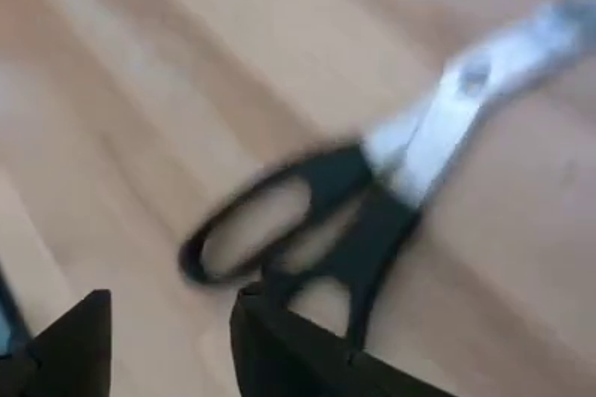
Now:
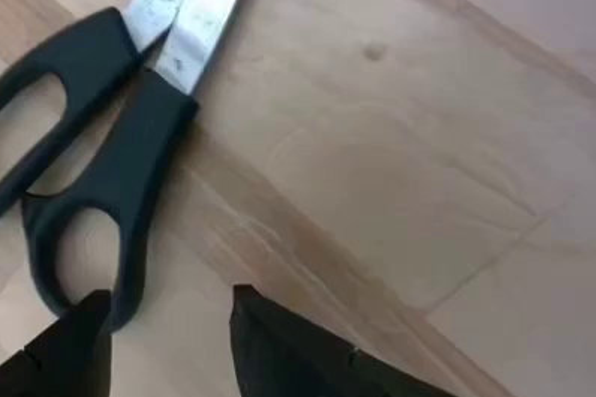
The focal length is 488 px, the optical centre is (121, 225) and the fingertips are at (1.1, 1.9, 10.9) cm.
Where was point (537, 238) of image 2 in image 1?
out of view
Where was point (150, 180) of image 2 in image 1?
[379, 267]
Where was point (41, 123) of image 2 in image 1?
[287, 216]
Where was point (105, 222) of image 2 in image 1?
[336, 291]
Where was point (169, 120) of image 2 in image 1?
[398, 226]
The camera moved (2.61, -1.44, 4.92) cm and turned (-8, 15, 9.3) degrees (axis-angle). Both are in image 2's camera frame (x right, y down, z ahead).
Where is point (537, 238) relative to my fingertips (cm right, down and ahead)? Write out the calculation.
Same point in image 1: out of view, so can't triangulate
Depth ~ 8.8 cm
Right of the camera = (x - centre x) * depth / focal length = (537 - 121) * 8.8 / 488 = 7.5 cm
Down from the camera = (y - centre y) * depth / focal length = (238 - 225) * 8.8 / 488 = 0.2 cm
Offset = (right, down, depth) - fingertips = (7.5, 0.2, 8.8) - (1.1, 1.9, 10.9) = (6.4, -1.7, -2.1) cm
Would the fingertips close on that exact spot? no
